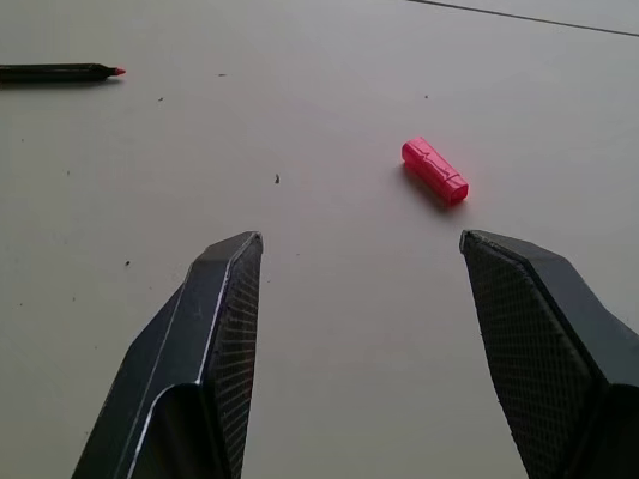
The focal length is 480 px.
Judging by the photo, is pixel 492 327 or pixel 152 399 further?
pixel 492 327

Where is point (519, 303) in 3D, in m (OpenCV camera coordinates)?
(0.031, 0.010, 0.076)

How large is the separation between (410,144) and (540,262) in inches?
5.91

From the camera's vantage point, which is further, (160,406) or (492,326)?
(492,326)

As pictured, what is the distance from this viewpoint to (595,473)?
6.4 centimetres

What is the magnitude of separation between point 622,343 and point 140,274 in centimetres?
18.2

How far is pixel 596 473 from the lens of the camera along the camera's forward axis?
0.06 meters

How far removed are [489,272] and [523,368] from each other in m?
0.02

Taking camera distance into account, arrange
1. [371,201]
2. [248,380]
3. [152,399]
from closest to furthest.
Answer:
[152,399]
[248,380]
[371,201]

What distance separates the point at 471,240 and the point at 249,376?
2.08 inches

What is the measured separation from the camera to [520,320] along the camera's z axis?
76mm

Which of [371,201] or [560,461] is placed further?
[371,201]

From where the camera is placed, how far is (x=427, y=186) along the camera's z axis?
0.704ft

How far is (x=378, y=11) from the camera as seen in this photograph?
0.991 ft

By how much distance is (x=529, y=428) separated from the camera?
0.246ft

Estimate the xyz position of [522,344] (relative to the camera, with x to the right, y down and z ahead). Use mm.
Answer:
(32, 16, 76)

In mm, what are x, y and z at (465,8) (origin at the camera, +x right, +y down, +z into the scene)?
(91, -144, 293)

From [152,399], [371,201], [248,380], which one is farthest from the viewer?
[371,201]

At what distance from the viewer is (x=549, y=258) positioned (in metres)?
0.08

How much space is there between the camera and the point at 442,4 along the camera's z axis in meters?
0.30

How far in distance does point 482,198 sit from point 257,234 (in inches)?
5.43

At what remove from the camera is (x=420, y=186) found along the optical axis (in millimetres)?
215
